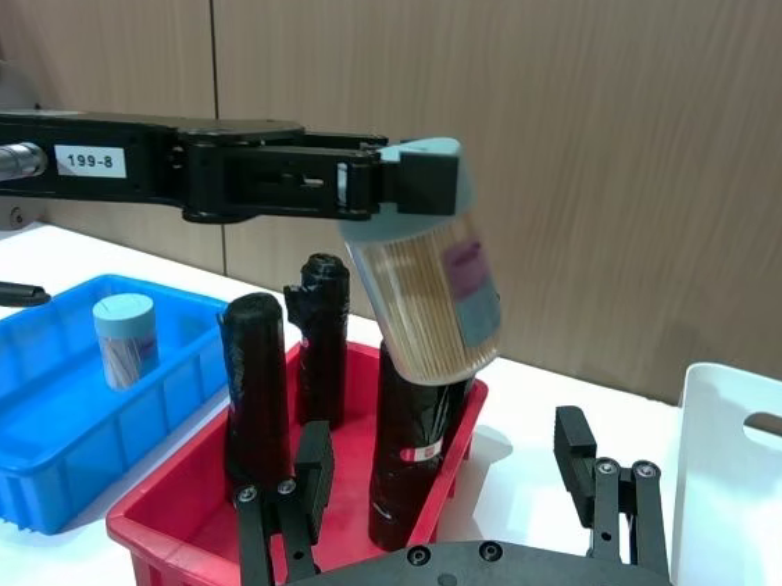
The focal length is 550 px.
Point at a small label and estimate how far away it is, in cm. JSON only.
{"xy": [77, 160], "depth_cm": 16.8}
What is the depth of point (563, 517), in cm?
44.0
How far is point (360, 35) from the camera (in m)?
0.578
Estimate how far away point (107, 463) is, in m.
0.404
